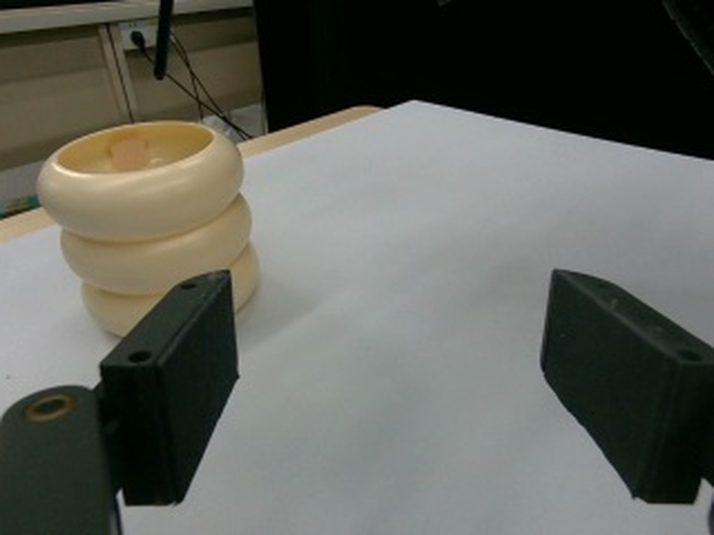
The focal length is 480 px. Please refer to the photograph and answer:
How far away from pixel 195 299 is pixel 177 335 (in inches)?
0.56

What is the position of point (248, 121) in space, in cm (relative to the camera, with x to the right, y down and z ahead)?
(-40.4, -54.5, 179.4)

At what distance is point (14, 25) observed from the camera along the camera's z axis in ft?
4.080

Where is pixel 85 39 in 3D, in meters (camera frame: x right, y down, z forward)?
(-0.790, -0.667, 1.383)

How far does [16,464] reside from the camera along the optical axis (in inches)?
2.08

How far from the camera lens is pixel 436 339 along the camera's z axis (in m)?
0.270

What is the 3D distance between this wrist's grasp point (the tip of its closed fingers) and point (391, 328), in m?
0.169

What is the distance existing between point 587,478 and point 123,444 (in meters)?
0.193

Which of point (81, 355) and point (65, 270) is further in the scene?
point (65, 270)

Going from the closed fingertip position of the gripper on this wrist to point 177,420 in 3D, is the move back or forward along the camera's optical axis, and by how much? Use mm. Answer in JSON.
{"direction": "back", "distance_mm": 41}

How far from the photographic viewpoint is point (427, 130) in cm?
58.5

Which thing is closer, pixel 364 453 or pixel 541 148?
pixel 364 453

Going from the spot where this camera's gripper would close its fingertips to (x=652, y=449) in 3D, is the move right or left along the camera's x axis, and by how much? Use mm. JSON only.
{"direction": "right", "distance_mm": 34}

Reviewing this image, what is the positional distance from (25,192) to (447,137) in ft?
5.937

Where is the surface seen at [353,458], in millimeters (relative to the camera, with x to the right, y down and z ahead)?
(-2, 82, 207)

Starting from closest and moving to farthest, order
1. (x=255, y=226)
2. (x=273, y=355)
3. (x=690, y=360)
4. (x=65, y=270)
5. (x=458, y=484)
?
(x=690, y=360)
(x=458, y=484)
(x=273, y=355)
(x=65, y=270)
(x=255, y=226)

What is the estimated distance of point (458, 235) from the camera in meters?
0.369

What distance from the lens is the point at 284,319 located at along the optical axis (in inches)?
11.28

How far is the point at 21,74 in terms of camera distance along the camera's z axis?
4.389ft

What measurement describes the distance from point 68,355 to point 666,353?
0.284 meters

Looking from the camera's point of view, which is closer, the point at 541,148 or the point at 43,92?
the point at 541,148

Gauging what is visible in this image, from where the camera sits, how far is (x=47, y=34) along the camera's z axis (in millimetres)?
1327

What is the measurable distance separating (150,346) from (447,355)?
0.207m

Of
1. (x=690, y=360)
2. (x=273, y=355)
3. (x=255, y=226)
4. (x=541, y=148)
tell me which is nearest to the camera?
(x=690, y=360)

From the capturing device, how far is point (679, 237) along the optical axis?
361 millimetres

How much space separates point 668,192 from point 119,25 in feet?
4.984

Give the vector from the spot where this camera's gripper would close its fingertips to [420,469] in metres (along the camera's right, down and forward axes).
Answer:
(0.018, 0.079, 0.090)
